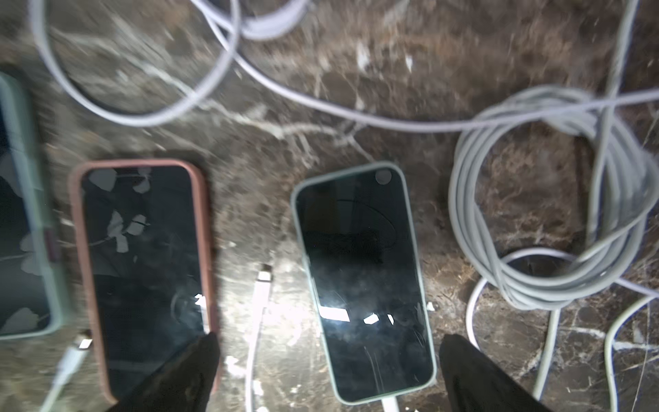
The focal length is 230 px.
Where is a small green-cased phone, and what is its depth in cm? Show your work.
Location: (363, 277)
Edges: (311, 296), (421, 272)
Size in the image = √((421 - 311)² + (296 - 272)²) = 113 px
True size ≈ 7.4 cm
Distance from the camera = focal length · true size / size in the image = 230 · 7.4 / 113 = 15.1 cm
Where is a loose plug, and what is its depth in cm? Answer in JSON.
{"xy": [262, 282], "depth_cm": 15.6}
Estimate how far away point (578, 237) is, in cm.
16.8
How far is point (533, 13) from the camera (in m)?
0.150
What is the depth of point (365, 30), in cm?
14.5
